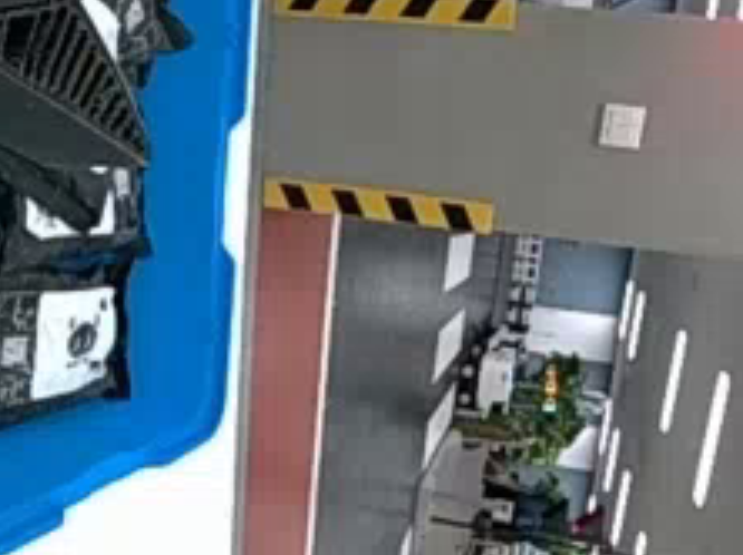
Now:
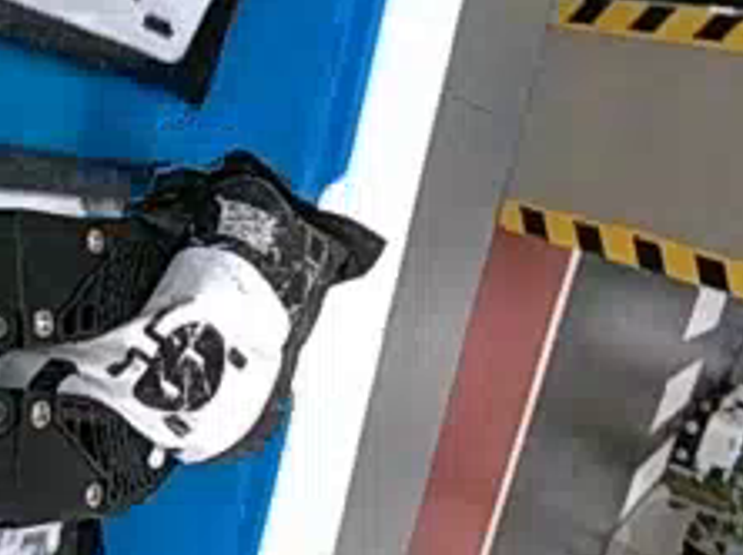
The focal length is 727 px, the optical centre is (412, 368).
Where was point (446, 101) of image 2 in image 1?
hidden
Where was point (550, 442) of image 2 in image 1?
[347, 415]
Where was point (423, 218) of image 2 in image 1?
hidden
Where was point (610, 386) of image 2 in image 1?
[390, 348]
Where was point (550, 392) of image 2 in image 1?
[339, 358]
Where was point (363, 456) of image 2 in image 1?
hidden
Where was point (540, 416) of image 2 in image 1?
[333, 392]
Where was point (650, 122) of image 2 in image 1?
[379, 93]
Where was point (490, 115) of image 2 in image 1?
hidden
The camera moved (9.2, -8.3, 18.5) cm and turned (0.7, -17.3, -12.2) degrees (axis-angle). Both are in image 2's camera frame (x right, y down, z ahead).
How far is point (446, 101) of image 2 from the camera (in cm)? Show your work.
In image 1: hidden, so can't triangulate
Depth ~ 186.8 cm
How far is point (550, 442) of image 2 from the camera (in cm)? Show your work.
In image 1: (347, 415)
Lens distortion: small
Without the rotation = (347, 415) rotated by (-0.7, 17.3, 12.2) degrees = (558, 433)
Parallax in y = 433 - 442 = -9 px, too small to triangulate
Depth ~ 389.3 cm
